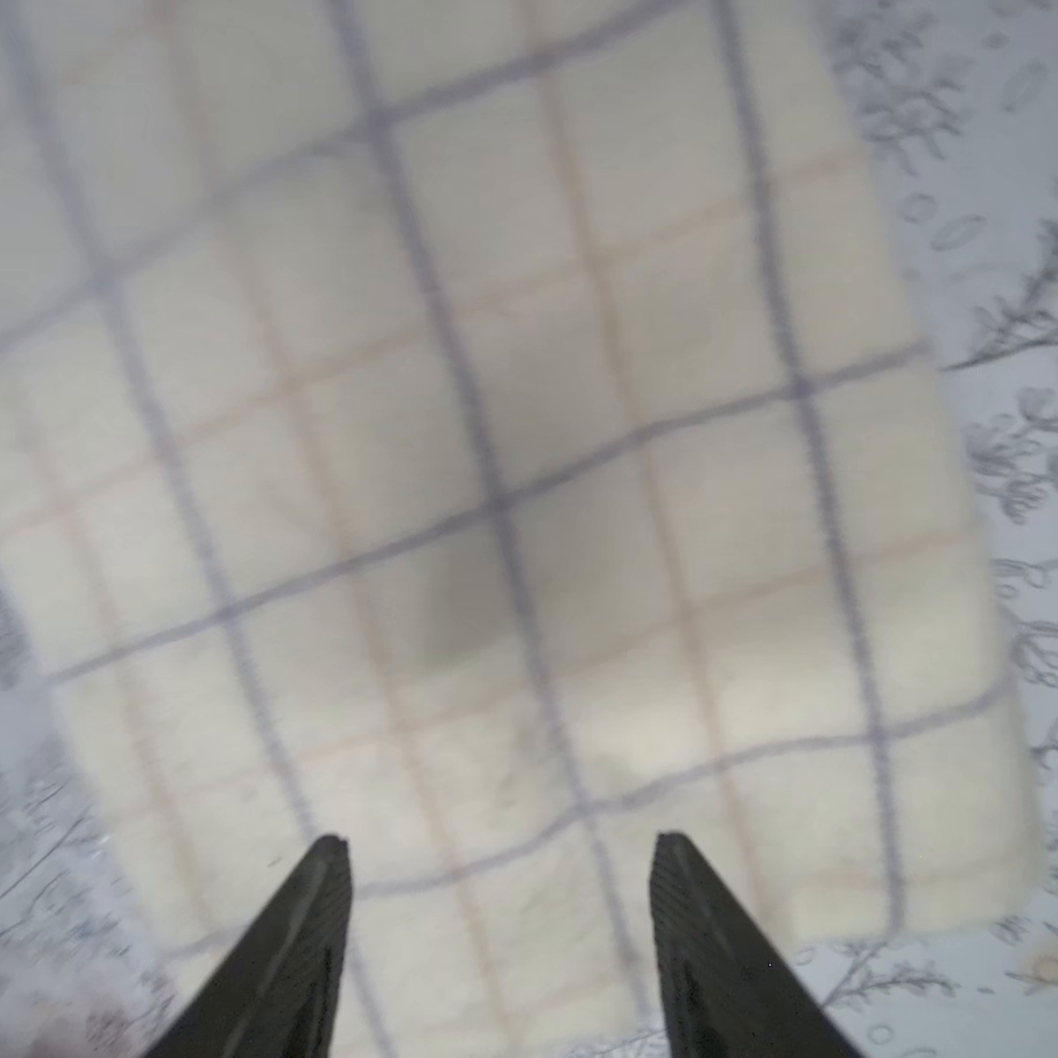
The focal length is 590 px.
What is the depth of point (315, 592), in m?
0.129
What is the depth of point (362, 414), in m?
0.125
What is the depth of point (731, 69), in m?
0.109
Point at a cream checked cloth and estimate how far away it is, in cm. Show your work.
Location: (394, 328)
Edge pixels: (4, 579), (906, 306)
Size in the image = sqrt((906 - 4)^2 + (579 - 306)^2) = 942 px
Real size: about 20.6 cm
Depth = focal length * real size / size in the image = 590 * 20.6 / 942 = 12.9 cm
